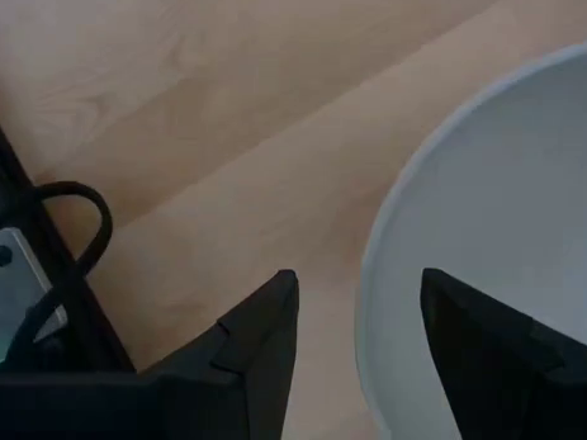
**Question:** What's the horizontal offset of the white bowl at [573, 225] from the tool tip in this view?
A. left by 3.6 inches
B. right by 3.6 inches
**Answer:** B

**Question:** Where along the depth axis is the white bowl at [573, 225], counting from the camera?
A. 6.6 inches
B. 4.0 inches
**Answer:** A

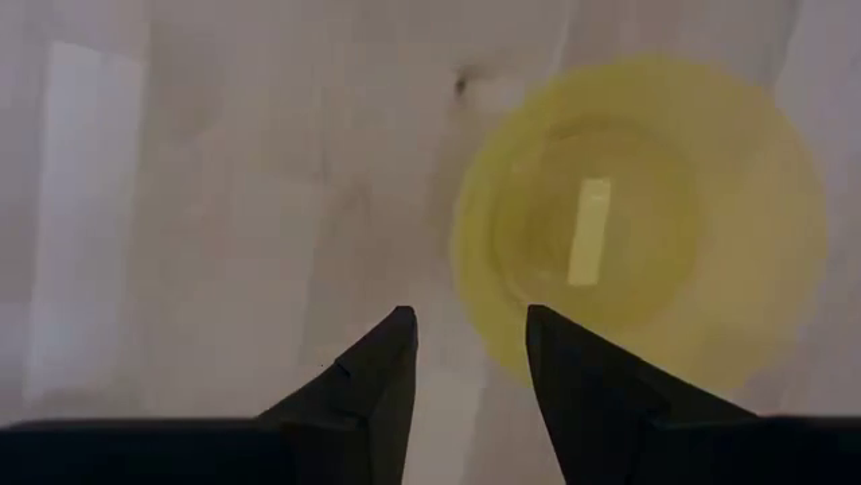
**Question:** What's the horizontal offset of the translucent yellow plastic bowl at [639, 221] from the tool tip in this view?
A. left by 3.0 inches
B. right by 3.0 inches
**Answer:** B

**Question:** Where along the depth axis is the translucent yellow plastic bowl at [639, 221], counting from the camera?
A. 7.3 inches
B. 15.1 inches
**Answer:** A

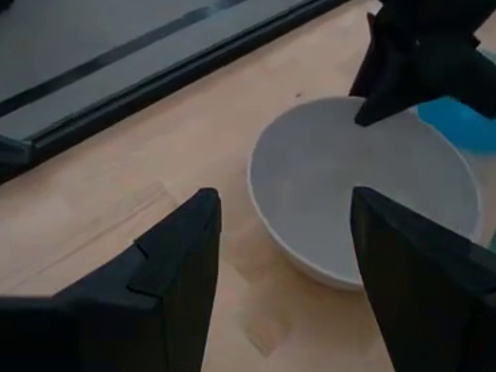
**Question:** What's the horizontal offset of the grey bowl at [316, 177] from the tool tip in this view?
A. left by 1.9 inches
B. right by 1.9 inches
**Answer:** B

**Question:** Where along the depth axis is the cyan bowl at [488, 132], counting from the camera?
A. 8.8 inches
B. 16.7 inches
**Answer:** B

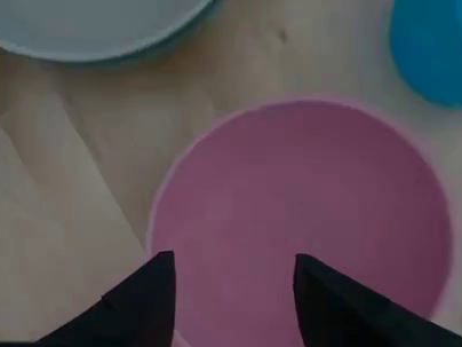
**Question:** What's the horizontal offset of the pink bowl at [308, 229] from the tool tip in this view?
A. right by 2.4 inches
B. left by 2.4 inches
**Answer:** A

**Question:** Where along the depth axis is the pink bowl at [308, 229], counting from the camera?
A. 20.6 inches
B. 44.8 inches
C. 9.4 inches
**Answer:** C

